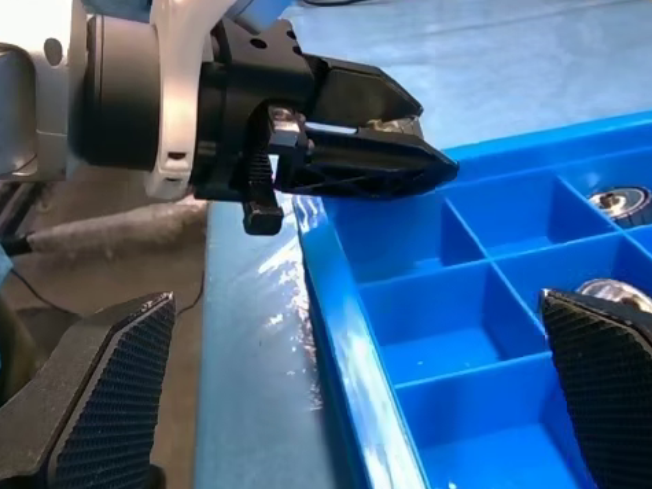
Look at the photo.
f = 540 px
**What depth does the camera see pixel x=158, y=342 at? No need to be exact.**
9 centimetres

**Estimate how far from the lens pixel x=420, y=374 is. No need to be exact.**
21 centimetres

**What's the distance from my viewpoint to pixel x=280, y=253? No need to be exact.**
29 centimetres

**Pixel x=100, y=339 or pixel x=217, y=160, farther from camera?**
pixel x=217, y=160

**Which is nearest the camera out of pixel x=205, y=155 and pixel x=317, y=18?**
pixel x=205, y=155

